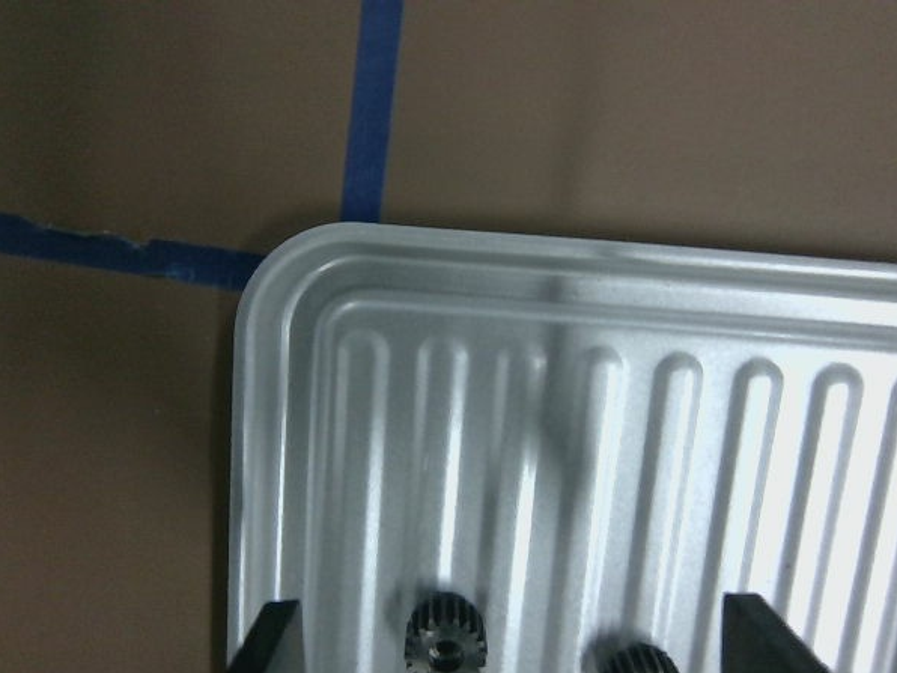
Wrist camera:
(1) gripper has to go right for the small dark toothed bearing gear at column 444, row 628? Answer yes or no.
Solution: no
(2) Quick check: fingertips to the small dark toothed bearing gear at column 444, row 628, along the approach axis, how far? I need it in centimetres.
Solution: 1.9 cm.
